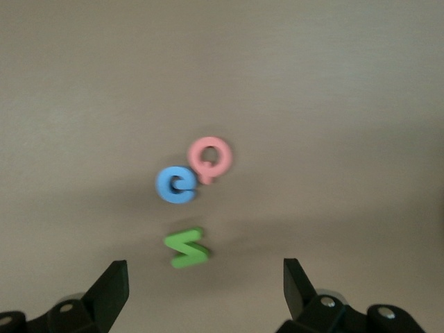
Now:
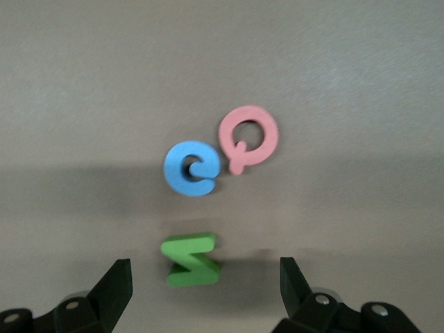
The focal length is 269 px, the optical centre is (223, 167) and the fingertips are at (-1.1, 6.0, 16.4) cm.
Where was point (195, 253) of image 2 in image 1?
[189, 242]
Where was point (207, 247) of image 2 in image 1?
[197, 237]
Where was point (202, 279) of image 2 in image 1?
[197, 260]
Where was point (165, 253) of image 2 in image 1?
[167, 244]
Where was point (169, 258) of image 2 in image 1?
[170, 247]
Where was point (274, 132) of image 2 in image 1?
[228, 153]
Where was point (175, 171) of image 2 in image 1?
[164, 188]
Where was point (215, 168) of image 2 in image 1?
[192, 182]
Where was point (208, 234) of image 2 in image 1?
[196, 228]
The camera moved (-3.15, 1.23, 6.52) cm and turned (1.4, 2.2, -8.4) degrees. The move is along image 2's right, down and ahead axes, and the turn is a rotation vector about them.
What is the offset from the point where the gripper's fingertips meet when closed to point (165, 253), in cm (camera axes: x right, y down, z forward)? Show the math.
In image 1: (167, 244)
Lens distortion: small
Without the rotation = (167, 244) rotated by (-1.4, -2.2, 8.4) degrees = (144, 242)
Parallax in x = 144 - 165 = -21 px
Pixels from centre = 144 - 223 = -79 px
Depth = (focal length * move right - pixels from centre * move ahead) / parallax = (269 * (-3.15) - (-79) * 6.52) / (-21) = (-847.35 - (-515.08)) / (-21) = -332.27 / (-21) = 15.8 cm
Right of the camera = (x - centre x) * depth / focal length = (165 - 223) * 15.8 / 269 = -3.4 cm
Down from the camera = (y - centre y) * depth / focal length = (253 - 167) * 15.8 / 269 = 5.1 cm
From the fingertips = (right, down, depth) - fingertips = (-3.4, 5.1, 15.8) - (-1.1, 6.0, 16.4) = (-2.3, -0.9, -0.6) cm
Between the fingers? maybe
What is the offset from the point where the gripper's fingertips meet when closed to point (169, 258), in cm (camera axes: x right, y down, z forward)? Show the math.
In image 1: (170, 247)
Lens distortion: small
Without the rotation = (170, 247) rotated by (-1.4, -2.2, 8.4) degrees = (147, 245)
Parallax in x = 147 - 169 = -22 px
Pixels from centre = 147 - 223 = -76 px
Depth = (focal length * move right - pixels from centre * move ahead) / parallax = (269 * (-3.15) - (-76) * 6.52) / (-22) = (-847.35 - (-495.52)) / (-22) = -351.83 / (-22) = 16.0 cm
Right of the camera = (x - centre x) * depth / focal length = (169 - 223) * 16.0 / 269 = -3.2 cm
Down from the camera = (y - centre y) * depth / focal length = (258 - 167) * 16.0 / 269 = 5.4 cm
From the fingertips = (right, down, depth) - fingertips = (-3.2, 5.4, 16.0) - (-1.1, 6.0, 16.4) = (-2.1, -0.6, -0.4) cm
Between the fingers? maybe
